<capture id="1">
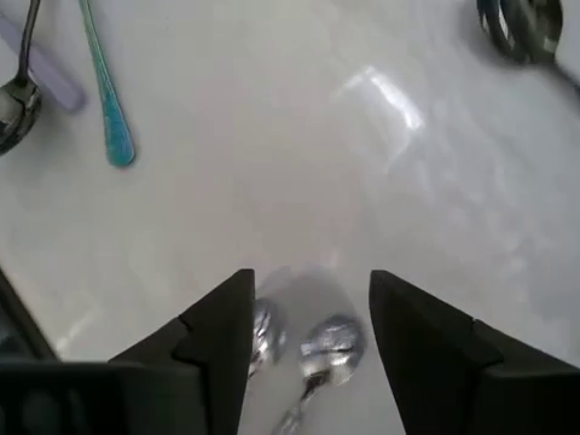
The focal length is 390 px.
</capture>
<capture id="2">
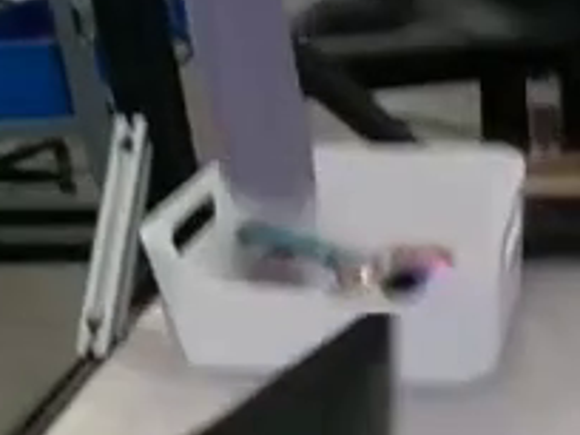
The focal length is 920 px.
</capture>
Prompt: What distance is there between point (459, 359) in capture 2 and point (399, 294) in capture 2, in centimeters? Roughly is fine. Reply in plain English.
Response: Point (459, 359) in capture 2 and point (399, 294) in capture 2 are 5 cm apart.

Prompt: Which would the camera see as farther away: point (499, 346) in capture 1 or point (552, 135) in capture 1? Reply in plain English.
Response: Checking point (499, 346) in capture 1 against point (552, 135) in capture 1, the farther from the camera turns out to be point (552, 135) in capture 1.

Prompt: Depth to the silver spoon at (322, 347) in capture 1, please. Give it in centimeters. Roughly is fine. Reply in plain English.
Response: The range from the camera to the silver spoon at (322, 347) in capture 1 is 24 cm.

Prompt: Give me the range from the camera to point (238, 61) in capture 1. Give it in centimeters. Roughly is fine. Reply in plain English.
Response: The distance between the camera and point (238, 61) in capture 1 comes out to 26 cm.

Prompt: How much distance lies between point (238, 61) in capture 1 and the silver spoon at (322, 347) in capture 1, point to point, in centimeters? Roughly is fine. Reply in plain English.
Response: Between point (238, 61) in capture 1 and the silver spoon at (322, 347) in capture 1, the distance is 19 cm.

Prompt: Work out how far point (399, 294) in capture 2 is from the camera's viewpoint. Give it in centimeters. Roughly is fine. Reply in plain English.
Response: The distance between the lens and point (399, 294) in capture 2 is 45 cm.

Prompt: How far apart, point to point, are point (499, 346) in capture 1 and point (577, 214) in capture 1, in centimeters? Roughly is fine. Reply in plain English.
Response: The Euclidean distance from point (499, 346) in capture 1 to point (577, 214) in capture 1 measures 21 cm.

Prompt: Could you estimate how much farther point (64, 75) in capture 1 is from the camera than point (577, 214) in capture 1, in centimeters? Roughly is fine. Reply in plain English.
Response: Behind point (577, 214) in capture 1, at a greater camera distance, sits point (64, 75) in capture 1, by 5 cm.

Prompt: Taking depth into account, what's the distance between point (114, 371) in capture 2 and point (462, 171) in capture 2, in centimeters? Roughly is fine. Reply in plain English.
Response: distance from point (114, 371) in capture 2 to point (462, 171) in capture 2 is roughly 22 cm

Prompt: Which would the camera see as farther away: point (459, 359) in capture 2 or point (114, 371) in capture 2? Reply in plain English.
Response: Of point (459, 359) in capture 2 and point (114, 371) in capture 2, the one farther from the camera is point (114, 371) in capture 2.

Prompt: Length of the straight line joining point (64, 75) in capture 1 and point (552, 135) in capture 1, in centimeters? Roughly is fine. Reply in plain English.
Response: The direct distance between point (64, 75) in capture 1 and point (552, 135) in capture 1 works out to 32 cm.

